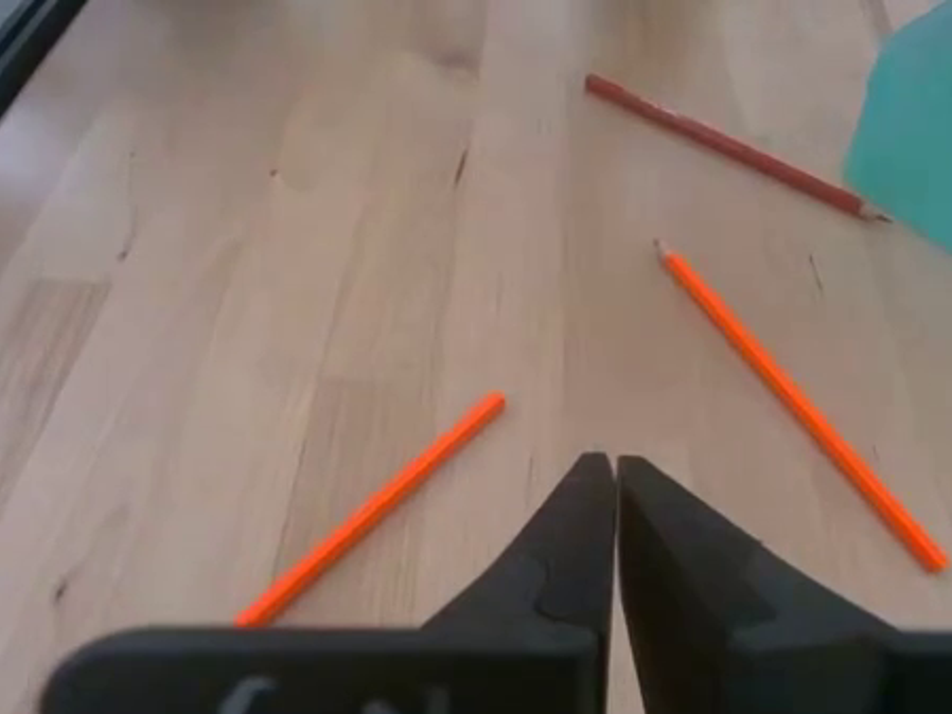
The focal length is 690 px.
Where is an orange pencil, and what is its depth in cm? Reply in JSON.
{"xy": [917, 539], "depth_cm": 23.6}
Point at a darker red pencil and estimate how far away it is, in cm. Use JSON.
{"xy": [601, 85], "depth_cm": 37.6}
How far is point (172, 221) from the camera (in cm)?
31.1
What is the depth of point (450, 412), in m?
0.262
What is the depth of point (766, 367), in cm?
27.3
